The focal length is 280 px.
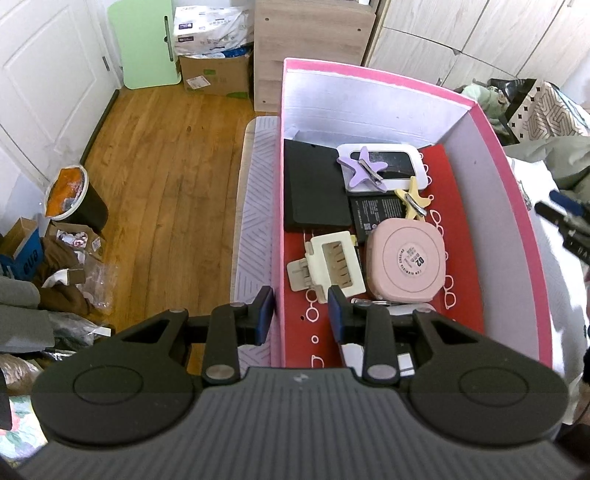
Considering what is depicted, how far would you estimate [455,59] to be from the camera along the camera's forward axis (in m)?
0.885

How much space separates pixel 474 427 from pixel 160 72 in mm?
1645

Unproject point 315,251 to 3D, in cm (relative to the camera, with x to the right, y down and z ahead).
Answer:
(1.2, 1.9, 21.6)

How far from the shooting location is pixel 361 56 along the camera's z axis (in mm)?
960

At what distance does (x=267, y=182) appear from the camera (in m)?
0.264

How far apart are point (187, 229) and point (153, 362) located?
982 mm

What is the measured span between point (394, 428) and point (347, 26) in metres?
1.132

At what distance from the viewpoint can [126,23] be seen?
86.5 centimetres

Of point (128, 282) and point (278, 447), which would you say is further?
point (128, 282)

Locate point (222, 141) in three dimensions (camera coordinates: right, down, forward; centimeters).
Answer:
(-34.1, -37.3, 113.8)

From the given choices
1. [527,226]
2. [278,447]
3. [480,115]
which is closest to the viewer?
[278,447]

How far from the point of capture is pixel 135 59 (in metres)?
1.074

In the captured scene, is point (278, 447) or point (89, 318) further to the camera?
point (89, 318)

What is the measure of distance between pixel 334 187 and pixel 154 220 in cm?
92.7

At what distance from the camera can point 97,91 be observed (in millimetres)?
1014

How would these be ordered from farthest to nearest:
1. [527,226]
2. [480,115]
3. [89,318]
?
[89,318] > [480,115] > [527,226]

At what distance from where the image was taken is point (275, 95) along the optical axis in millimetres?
1157

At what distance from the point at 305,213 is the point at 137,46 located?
1473mm

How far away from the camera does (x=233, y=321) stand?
8.7 cm

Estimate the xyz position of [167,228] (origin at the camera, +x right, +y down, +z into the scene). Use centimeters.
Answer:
(-49.7, 0.7, 95.7)

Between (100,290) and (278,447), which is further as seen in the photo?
(100,290)

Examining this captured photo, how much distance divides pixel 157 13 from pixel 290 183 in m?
1.338

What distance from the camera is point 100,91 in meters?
1.036
